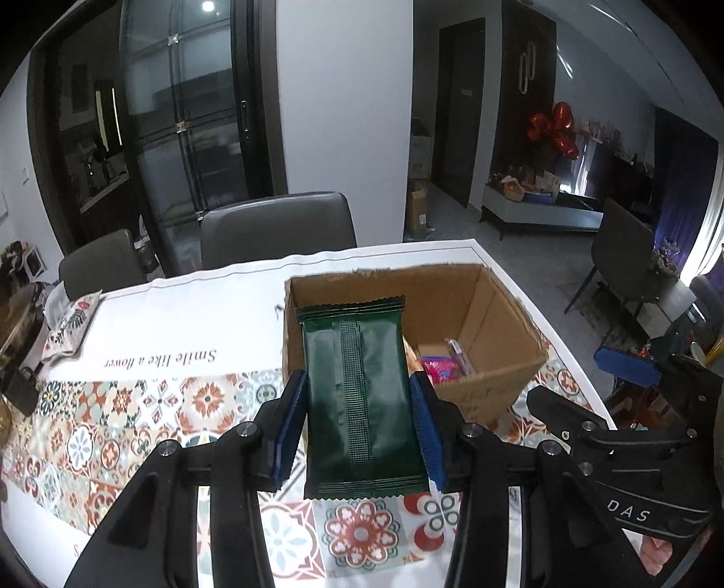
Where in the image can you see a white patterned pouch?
(73, 321)

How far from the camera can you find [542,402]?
116 millimetres

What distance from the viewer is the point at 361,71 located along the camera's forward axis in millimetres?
874

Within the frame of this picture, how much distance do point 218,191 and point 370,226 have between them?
83.2 cm

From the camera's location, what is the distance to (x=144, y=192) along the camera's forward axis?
105.4cm

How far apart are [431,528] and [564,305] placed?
6.187ft

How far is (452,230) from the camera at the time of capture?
7.303ft

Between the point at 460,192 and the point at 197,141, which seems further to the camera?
the point at 460,192

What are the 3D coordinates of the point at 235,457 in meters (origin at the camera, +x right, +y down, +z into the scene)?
(-0.034, 0.042, 0.065)

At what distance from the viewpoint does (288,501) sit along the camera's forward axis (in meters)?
0.249

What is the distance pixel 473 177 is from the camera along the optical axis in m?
2.374

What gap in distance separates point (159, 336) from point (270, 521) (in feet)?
1.265

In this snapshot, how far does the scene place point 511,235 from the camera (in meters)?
2.205

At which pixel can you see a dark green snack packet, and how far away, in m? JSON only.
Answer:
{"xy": [362, 398], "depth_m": 0.114}

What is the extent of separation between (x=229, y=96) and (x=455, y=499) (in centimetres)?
152.1

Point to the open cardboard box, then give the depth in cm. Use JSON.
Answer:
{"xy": [493, 290], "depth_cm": 29.5}

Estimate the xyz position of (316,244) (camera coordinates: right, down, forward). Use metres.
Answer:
(-0.099, -0.147, 0.631)

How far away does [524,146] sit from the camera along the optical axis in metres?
1.869

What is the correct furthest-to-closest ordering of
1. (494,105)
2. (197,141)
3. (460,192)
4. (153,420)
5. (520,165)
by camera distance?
(460,192), (520,165), (494,105), (197,141), (153,420)

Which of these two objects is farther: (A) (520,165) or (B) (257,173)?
(A) (520,165)
